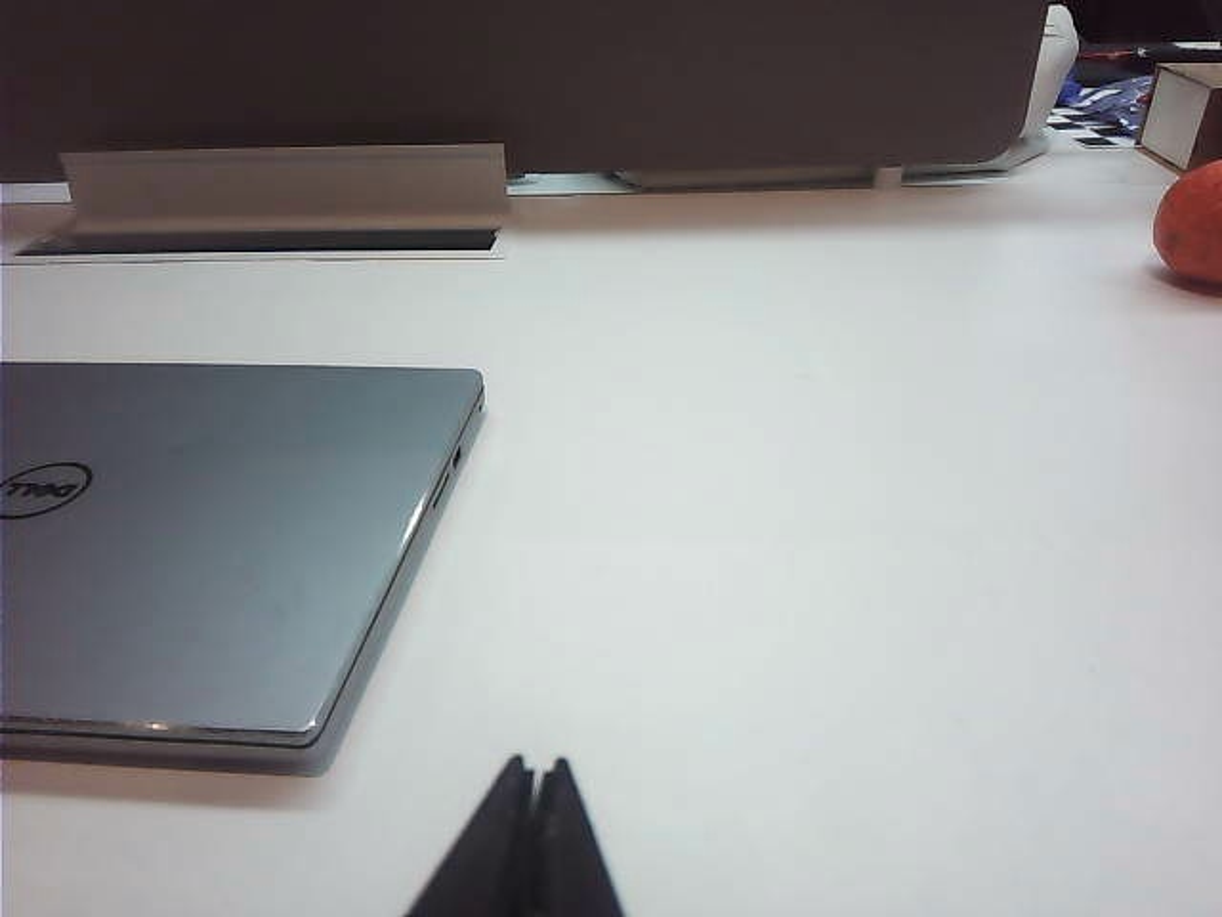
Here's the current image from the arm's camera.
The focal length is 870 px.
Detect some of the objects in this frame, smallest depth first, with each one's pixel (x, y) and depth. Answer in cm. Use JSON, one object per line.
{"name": "gray laptop", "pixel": [203, 566], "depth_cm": 31.5}
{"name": "cardboard box", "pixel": [1182, 125], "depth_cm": 74.4}
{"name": "black and white checkerboard", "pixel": [1083, 128], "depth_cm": 87.9}

